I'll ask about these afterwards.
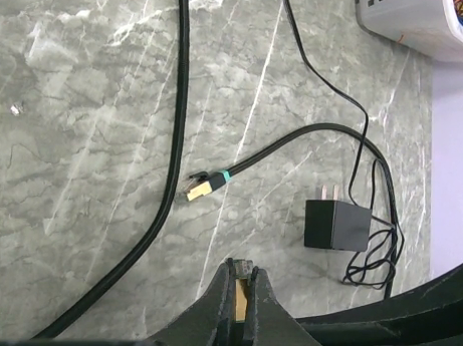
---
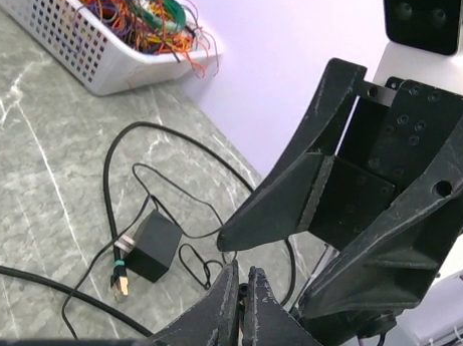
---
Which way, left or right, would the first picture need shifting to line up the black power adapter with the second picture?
Left

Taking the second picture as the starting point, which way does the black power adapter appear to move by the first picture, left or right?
Right

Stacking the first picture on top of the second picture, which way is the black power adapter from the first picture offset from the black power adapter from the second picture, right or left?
Right

